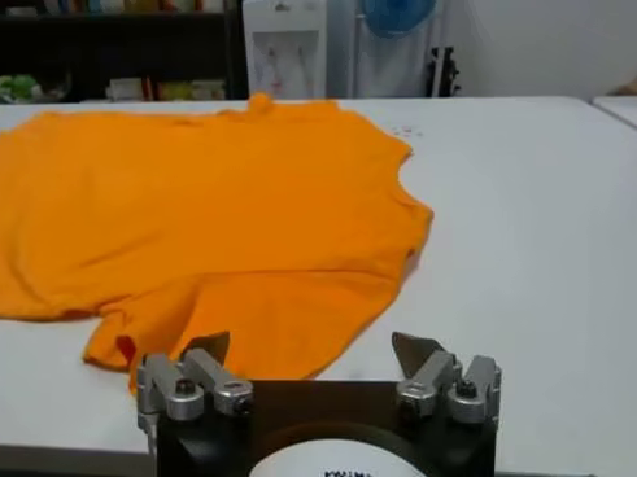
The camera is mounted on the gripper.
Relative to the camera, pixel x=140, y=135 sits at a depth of 0.55 m.
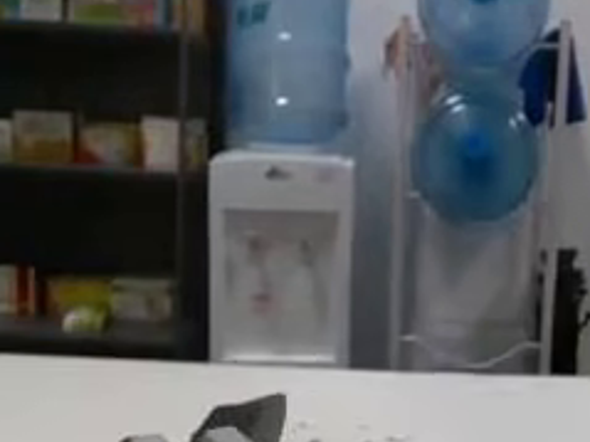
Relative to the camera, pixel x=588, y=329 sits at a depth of 2.03 m.
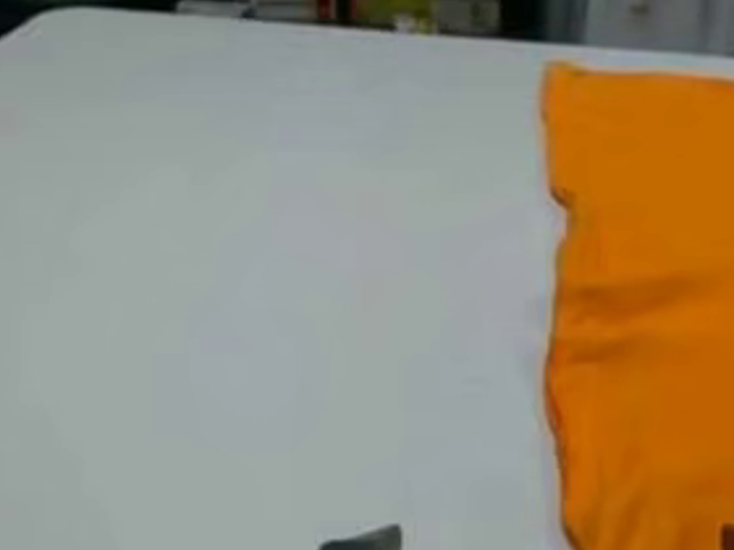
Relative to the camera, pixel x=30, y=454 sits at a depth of 0.28 m.
